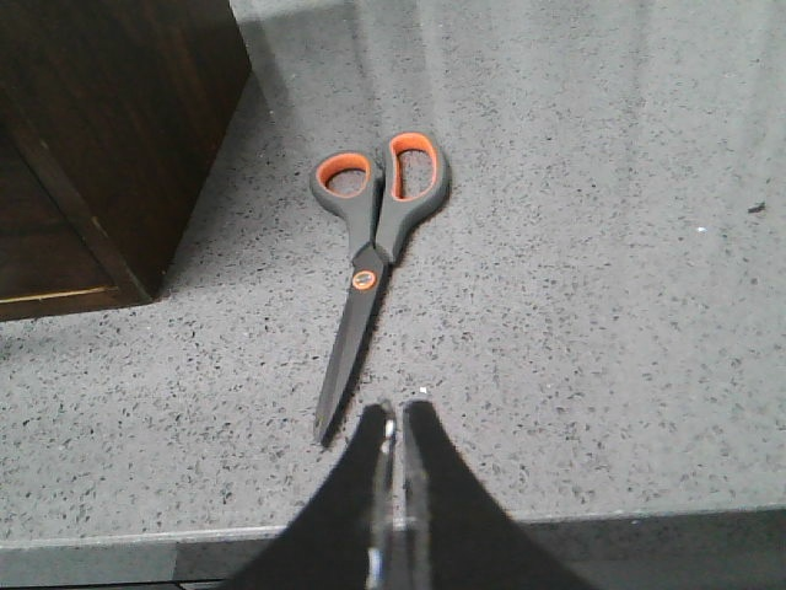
the scissors at (375, 253) depth estimate: 29.1cm
lateral move to align with the scissors at (375, 253): left 0.9cm
